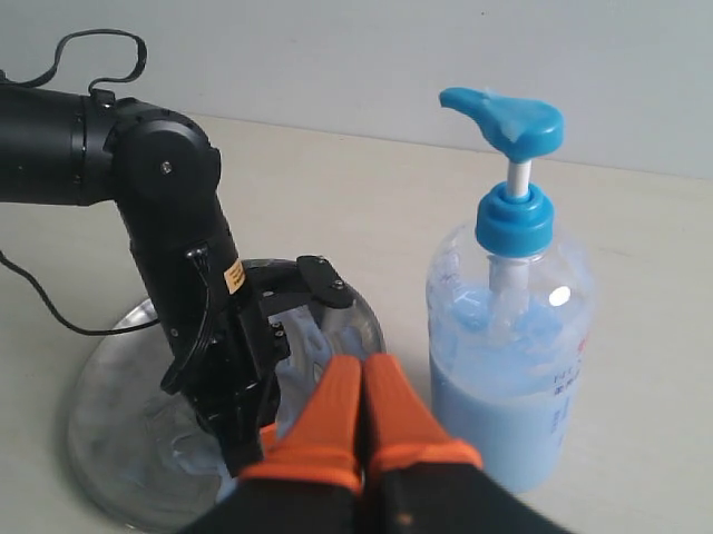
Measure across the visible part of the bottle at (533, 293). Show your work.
True size: about 8.3 cm
Endpoints: (426, 286), (592, 298)
Size in pixels = sqrt((592 - 426)^2 + (298 - 286)^2) = 166 px
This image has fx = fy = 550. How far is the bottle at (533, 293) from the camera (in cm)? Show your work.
Distance = focal length * true size / size in pixels = 550 * 8.3 / 166 = 27.5 cm
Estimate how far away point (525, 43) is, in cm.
57.3
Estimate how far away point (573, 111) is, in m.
0.600
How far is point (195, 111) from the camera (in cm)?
83.5
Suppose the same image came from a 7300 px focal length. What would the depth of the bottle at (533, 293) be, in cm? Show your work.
Distance = focal length * true size / size in pixels = 7300 * 8.3 / 166 = 365.0 cm
